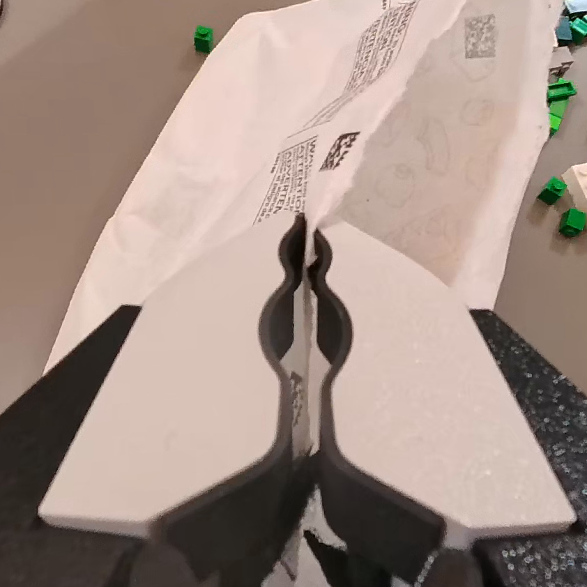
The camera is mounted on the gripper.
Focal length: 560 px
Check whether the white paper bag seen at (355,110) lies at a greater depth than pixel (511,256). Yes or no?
no
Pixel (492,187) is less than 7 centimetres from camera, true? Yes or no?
no
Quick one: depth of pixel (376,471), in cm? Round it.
about 7 centimetres
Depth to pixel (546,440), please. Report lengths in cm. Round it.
about 7 centimetres
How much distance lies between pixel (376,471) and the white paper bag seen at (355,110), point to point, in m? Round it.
about 0.09 metres
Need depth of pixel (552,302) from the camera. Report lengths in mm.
about 255 millimetres
